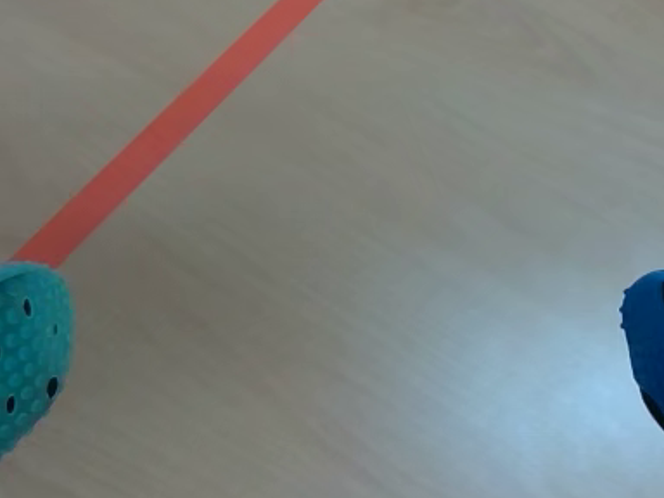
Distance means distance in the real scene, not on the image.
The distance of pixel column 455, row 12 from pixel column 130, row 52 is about 7.2 in.
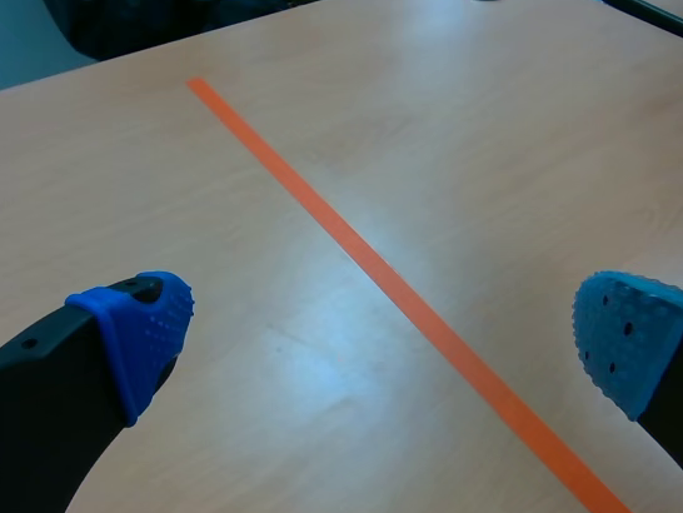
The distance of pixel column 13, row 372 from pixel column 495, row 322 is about 13.0 in.
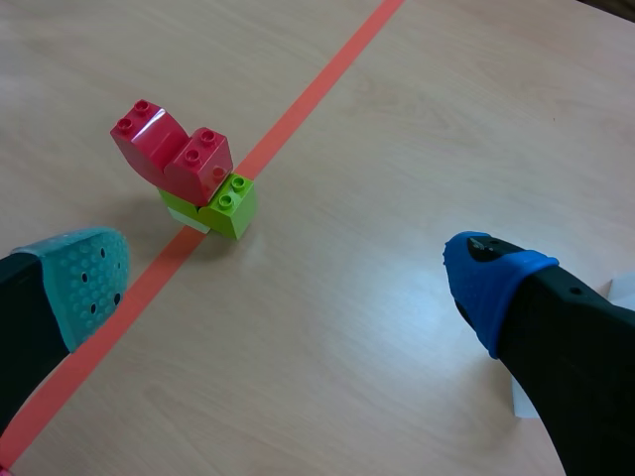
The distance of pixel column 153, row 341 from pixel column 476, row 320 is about 9.5 in.
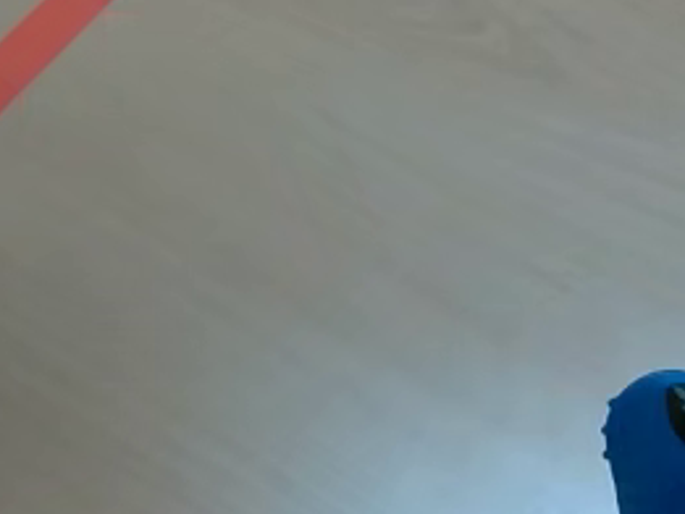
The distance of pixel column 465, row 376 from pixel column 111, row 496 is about 4.7 in.
